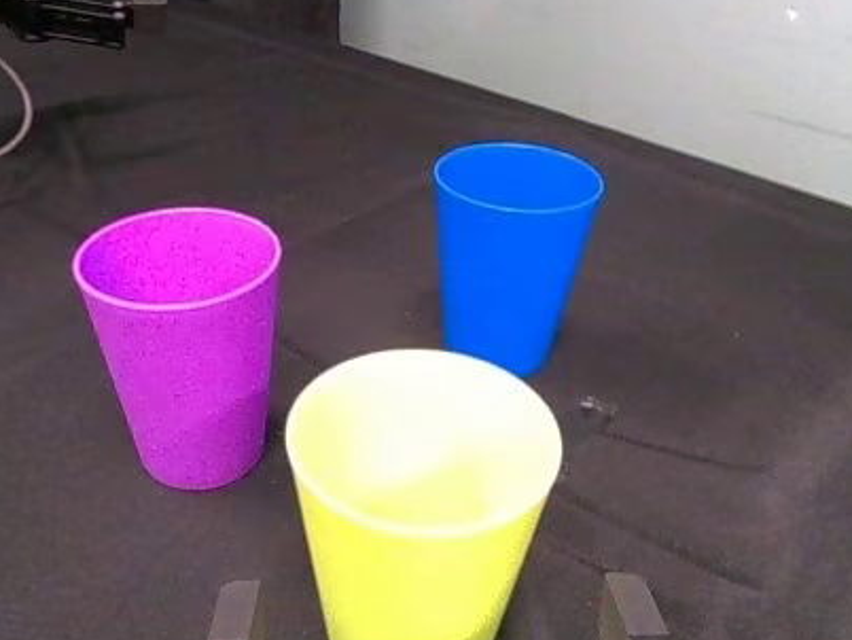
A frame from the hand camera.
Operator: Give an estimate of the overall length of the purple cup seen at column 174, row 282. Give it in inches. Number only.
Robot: 4
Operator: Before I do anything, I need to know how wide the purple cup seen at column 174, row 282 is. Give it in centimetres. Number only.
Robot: 5
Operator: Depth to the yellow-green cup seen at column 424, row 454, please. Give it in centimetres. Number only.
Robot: 23
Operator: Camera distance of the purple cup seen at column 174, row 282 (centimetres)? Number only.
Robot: 29
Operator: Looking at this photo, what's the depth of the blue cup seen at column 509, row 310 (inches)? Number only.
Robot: 13
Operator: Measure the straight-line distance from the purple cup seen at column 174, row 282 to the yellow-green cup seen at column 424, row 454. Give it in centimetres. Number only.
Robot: 12
